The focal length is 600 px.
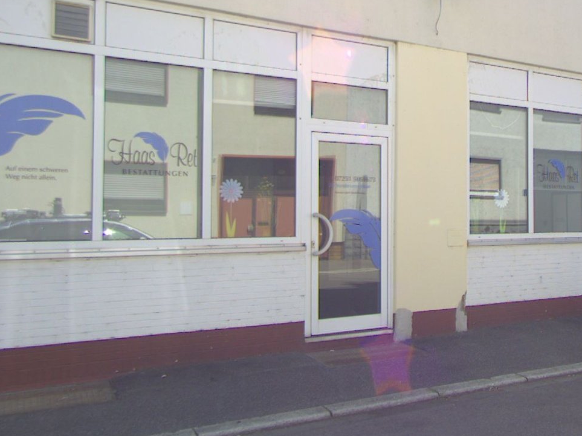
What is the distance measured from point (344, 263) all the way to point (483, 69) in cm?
546

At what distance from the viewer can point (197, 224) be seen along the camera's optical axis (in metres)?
5.91

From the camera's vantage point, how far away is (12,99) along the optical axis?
540 cm

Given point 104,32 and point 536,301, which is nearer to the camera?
point 104,32

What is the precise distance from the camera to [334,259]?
11870 millimetres

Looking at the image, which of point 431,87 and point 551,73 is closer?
point 431,87

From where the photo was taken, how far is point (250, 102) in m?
6.23

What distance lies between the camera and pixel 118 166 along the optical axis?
5.73 meters

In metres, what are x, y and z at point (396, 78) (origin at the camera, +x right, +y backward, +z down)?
(1.21, -6.70, -1.55)

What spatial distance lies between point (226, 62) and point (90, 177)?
167cm

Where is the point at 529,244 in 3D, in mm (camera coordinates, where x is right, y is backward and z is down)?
(3162, -7557, 351)

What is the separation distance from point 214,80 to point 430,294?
3349 millimetres

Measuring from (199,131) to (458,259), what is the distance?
11.1 feet

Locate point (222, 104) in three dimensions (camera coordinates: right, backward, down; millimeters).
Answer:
(-673, -6119, -1097)

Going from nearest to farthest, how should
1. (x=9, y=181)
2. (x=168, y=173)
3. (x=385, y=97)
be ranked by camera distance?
(x=9, y=181) → (x=168, y=173) → (x=385, y=97)

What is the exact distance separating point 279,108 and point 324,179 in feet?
20.5

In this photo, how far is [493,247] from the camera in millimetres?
7305

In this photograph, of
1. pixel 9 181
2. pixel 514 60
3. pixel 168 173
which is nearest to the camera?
pixel 9 181

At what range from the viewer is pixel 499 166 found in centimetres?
1004

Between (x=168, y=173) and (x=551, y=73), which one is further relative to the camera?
(x=551, y=73)

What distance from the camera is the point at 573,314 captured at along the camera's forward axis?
7.76 m

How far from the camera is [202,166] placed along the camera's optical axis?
234 inches

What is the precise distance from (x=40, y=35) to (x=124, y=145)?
111cm
